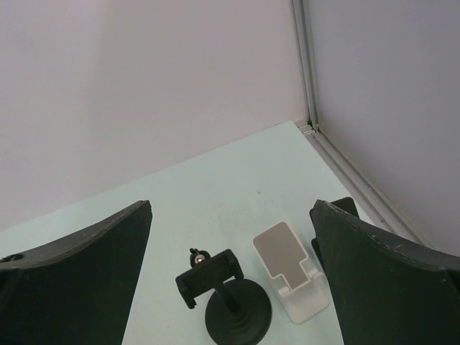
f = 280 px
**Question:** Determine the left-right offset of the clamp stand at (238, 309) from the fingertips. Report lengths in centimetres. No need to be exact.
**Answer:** right: 1 centimetre

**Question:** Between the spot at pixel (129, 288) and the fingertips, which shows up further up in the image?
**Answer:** the fingertips

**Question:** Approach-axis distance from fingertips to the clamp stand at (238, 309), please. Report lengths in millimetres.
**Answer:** 33 millimetres

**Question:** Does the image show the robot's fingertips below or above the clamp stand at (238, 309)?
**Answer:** above

